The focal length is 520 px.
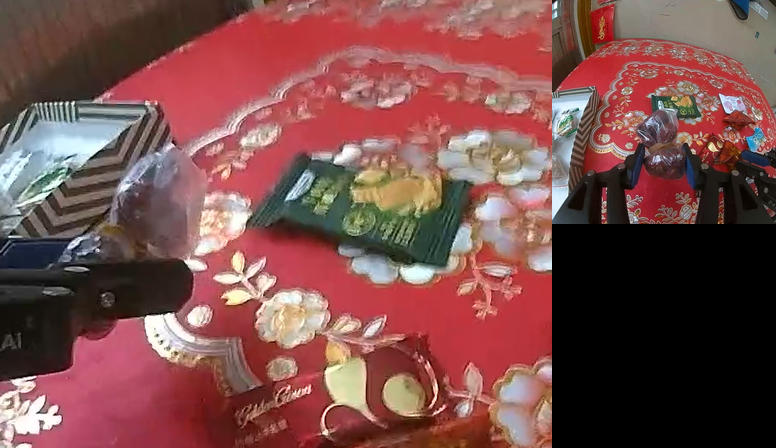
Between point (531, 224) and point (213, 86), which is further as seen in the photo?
point (213, 86)

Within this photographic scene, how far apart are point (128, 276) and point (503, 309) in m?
0.133

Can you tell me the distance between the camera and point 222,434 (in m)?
0.174

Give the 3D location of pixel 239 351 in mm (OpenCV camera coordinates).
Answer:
(-15, 50, 203)

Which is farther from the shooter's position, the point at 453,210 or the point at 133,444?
the point at 453,210

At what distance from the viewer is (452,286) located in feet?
0.641

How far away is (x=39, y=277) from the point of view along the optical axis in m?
0.128

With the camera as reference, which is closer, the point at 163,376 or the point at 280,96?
the point at 163,376

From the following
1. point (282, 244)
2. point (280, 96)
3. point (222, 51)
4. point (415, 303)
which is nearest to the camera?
point (415, 303)

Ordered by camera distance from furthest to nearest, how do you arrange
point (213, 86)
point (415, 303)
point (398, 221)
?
point (213, 86)
point (398, 221)
point (415, 303)

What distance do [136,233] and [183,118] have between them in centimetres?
23.5

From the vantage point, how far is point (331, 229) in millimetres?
227

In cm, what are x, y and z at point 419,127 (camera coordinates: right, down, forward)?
(8.0, -5.8, 29.1)

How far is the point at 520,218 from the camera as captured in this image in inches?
8.41

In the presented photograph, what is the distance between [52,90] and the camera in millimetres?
686

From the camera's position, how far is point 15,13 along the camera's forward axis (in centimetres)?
60.9

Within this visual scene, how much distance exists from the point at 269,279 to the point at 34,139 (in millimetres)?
347

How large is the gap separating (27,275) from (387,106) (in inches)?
9.78

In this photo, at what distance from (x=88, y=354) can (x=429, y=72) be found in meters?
0.278

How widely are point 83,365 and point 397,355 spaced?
146 millimetres

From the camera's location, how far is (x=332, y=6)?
1.749ft

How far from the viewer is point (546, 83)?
30.3 cm

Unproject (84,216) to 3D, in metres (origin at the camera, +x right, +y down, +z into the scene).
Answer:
(-0.118, -0.010, 0.308)
